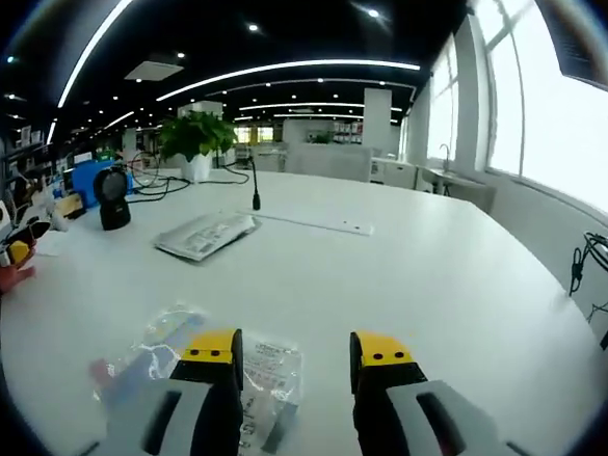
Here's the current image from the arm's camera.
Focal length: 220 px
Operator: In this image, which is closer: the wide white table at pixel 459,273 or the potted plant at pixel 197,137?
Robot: The wide white table
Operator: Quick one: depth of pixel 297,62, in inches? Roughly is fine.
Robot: 129 in
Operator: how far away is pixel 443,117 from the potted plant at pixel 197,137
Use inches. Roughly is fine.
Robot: 129 in
